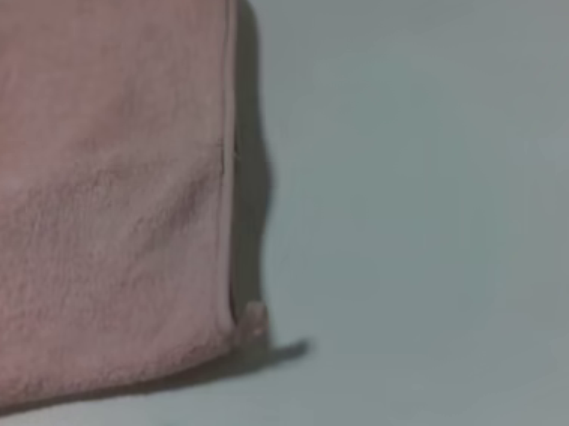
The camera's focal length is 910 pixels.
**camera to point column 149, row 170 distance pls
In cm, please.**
47.5 centimeters.

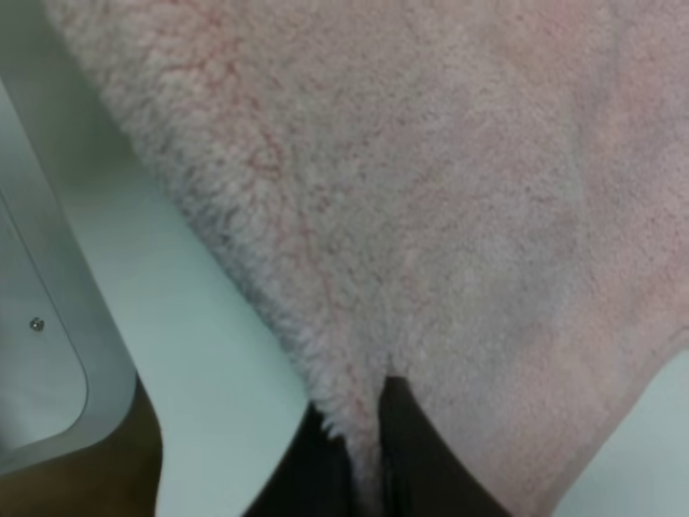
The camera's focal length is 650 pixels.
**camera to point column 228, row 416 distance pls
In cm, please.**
26.8 centimeters.

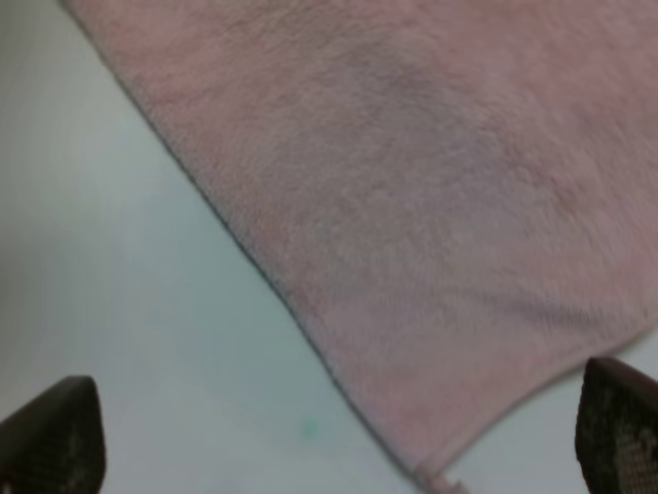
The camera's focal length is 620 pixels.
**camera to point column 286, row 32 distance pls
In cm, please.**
24.9 centimeters.

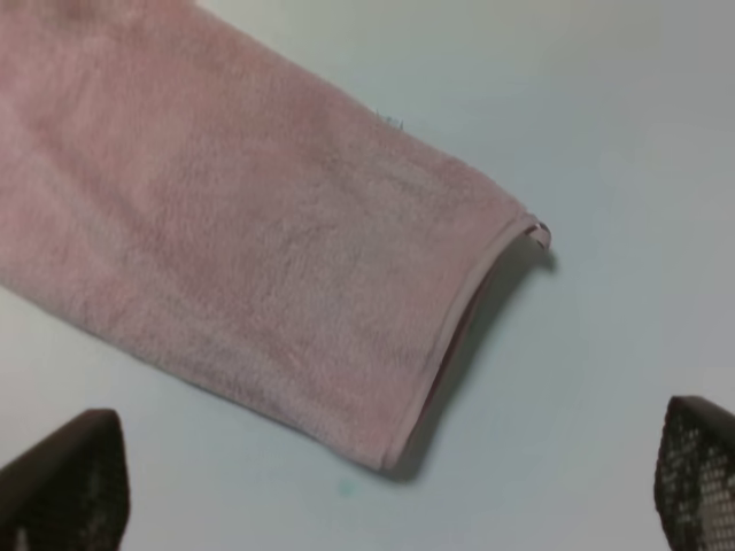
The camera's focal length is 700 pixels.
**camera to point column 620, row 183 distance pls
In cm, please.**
39.9 centimeters.

